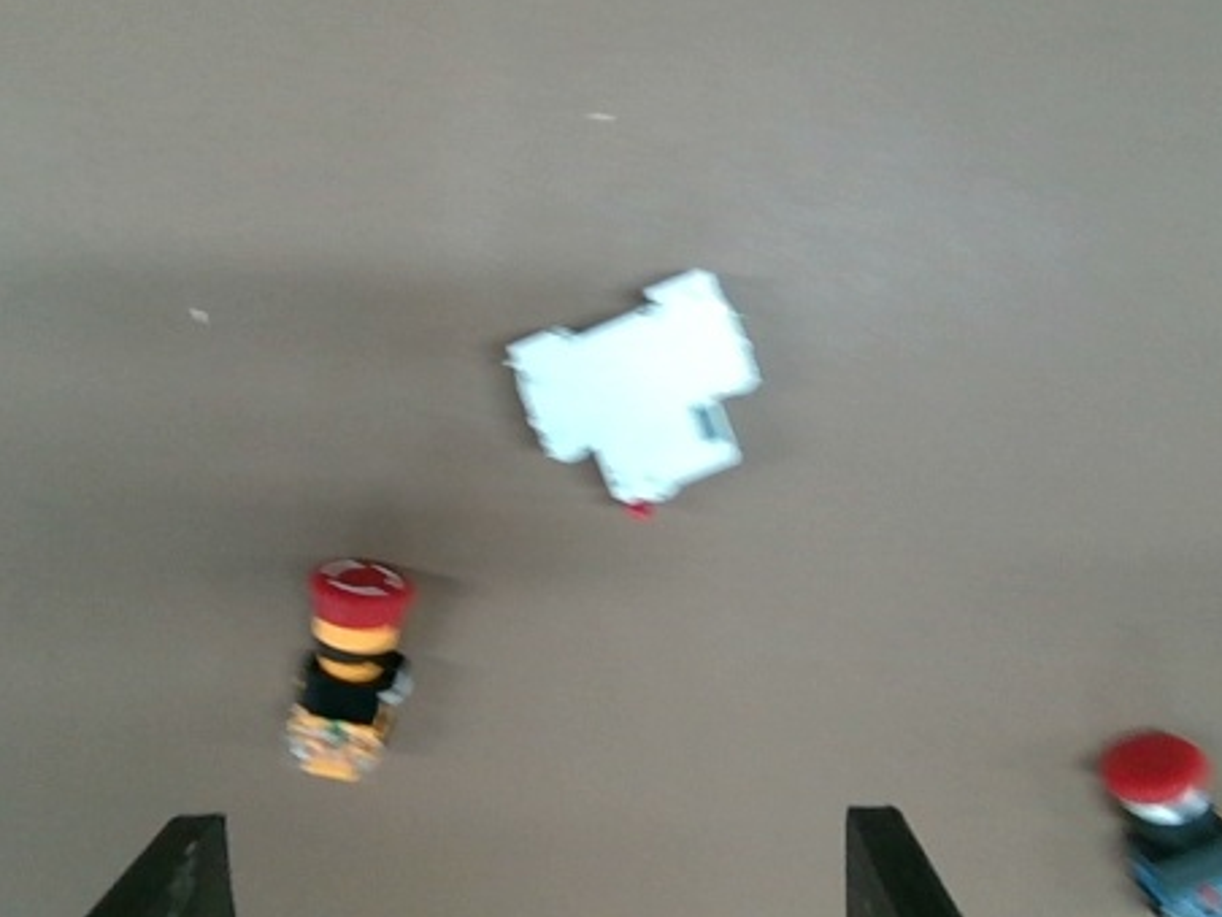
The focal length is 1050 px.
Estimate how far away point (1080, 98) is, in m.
0.384
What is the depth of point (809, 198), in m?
0.389
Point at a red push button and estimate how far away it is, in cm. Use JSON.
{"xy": [355, 666], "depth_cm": 38.6}
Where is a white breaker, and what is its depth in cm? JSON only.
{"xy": [639, 398], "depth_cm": 36.5}
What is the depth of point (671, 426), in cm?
36.7
